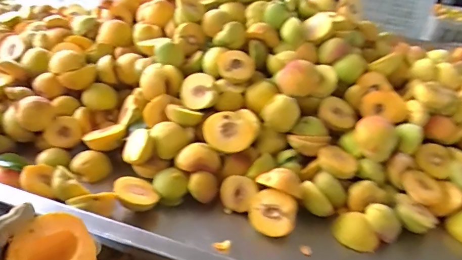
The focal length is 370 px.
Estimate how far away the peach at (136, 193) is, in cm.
54.9
